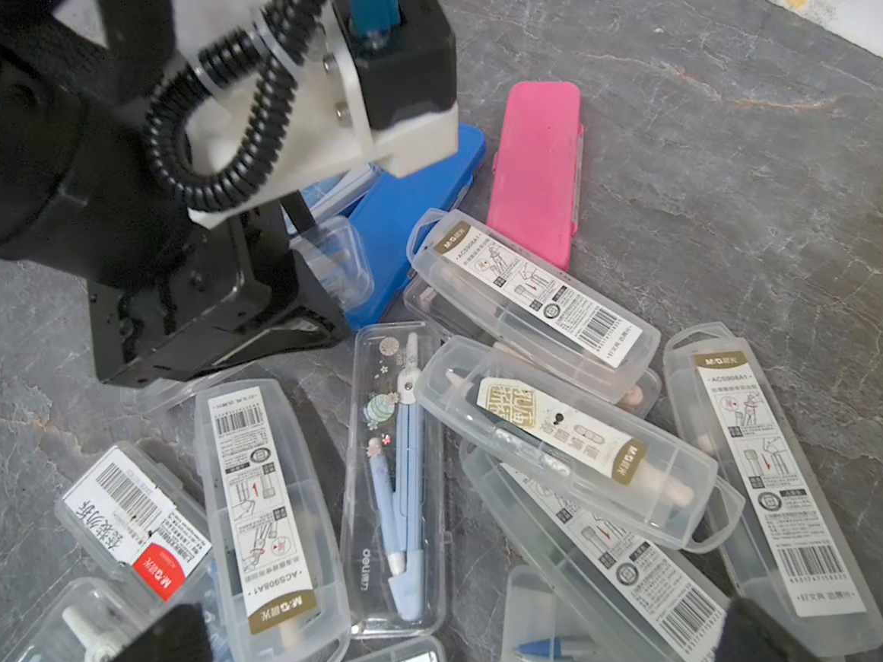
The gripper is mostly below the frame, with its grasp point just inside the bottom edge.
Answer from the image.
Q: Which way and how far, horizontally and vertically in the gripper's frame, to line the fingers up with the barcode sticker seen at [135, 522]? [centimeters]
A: left: 14.6 centimeters, down: 8.4 centimeters
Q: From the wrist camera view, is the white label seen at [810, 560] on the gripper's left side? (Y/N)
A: N
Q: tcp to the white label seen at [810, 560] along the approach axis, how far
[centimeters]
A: ~7.5 centimeters
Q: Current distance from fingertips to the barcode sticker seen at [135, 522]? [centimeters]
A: ~20.3 centimeters
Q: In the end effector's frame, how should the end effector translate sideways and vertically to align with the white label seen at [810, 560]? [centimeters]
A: right: 13.1 centimeters, down: 6.3 centimeters
